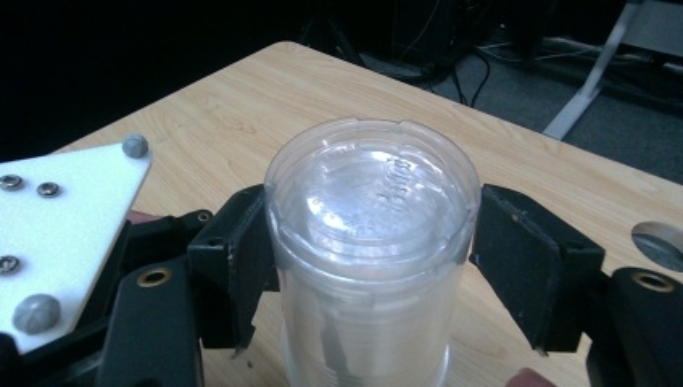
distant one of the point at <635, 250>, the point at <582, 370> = point at <635, 250>
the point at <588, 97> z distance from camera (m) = 1.417
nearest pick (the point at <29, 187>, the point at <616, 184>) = point at <29, 187>
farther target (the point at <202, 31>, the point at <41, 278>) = point at <202, 31>
